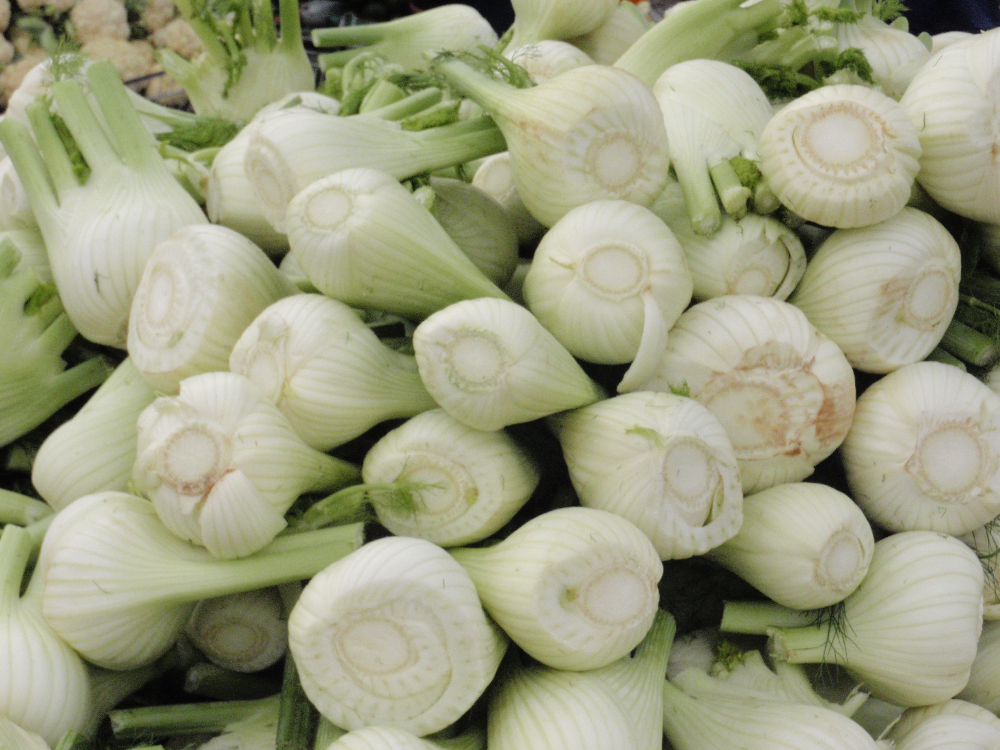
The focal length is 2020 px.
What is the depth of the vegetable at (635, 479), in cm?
109.0
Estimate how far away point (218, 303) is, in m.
1.159
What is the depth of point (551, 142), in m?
1.211
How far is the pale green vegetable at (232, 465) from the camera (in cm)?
109.0
